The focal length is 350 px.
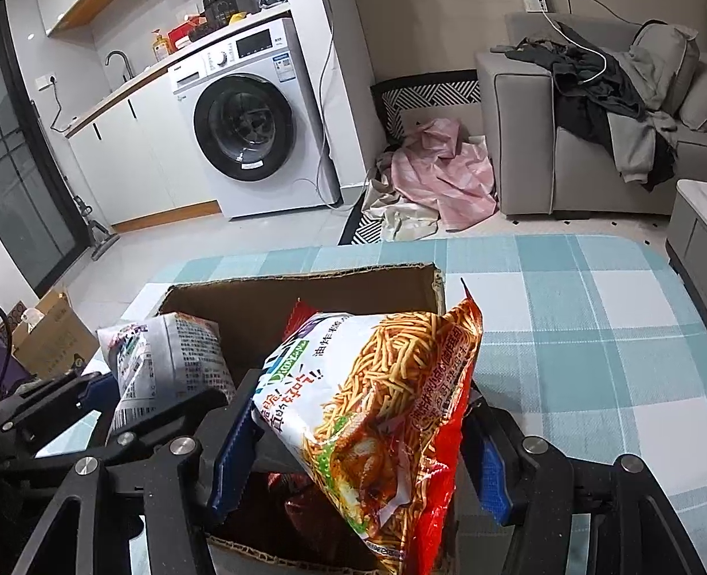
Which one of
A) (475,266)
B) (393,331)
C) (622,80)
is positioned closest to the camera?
(393,331)

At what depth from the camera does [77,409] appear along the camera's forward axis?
160mm

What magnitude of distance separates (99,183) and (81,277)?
0.739m

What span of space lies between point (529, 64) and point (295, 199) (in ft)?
4.562

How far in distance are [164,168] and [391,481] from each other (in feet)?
7.768

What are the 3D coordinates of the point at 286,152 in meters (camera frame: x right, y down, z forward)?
(-0.339, -0.684, 1.665)

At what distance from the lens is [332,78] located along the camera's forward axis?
1.521m

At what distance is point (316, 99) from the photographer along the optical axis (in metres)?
1.596

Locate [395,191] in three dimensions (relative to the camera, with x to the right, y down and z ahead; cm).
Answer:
(21.5, -48.9, 174.3)

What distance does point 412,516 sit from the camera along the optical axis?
73 mm

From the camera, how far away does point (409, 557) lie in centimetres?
6.9

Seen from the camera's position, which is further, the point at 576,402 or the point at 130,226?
the point at 130,226

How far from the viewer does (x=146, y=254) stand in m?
1.989

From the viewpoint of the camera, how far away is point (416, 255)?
42.1 centimetres

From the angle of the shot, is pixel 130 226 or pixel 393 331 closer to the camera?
pixel 393 331

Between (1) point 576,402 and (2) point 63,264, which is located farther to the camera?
(2) point 63,264

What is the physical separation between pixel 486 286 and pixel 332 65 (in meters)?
1.578

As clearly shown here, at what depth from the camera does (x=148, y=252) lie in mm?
2000

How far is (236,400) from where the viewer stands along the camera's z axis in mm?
98

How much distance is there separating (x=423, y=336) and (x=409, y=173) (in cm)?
182.8

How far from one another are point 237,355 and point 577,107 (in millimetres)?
1263

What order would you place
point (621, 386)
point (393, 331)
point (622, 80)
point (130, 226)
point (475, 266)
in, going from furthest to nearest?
point (130, 226)
point (622, 80)
point (475, 266)
point (621, 386)
point (393, 331)

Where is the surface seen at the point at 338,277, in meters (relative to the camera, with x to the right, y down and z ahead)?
(-0.010, -0.007, 0.233)
